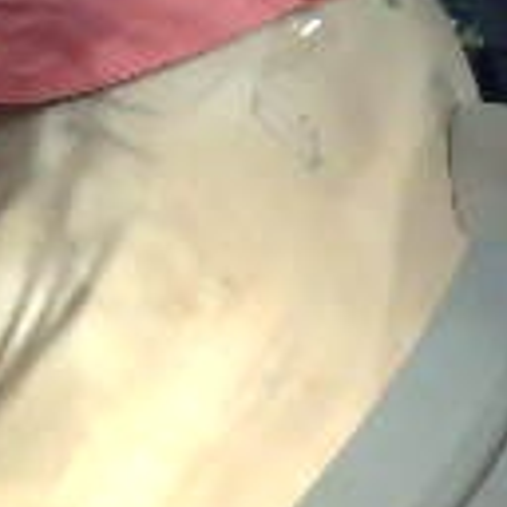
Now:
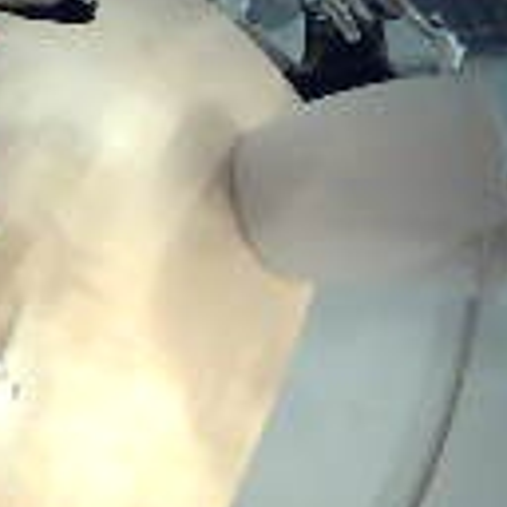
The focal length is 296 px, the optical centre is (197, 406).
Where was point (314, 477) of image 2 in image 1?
[374, 450]
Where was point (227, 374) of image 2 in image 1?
[415, 275]
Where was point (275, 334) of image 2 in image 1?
[442, 266]
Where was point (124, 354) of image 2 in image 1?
[379, 201]
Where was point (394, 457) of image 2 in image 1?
[456, 448]
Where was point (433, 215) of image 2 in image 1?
out of view
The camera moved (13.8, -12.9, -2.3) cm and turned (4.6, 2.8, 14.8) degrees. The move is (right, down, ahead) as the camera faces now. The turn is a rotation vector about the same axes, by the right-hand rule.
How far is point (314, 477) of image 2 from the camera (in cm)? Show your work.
Same point in image 1: (374, 450)
Lens distortion: too large to triangulate
Estimated depth: about 72.5 cm
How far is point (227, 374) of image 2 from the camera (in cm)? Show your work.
Same point in image 1: (415, 275)
Lens distortion: too large to triangulate
Estimated depth: about 28.3 cm
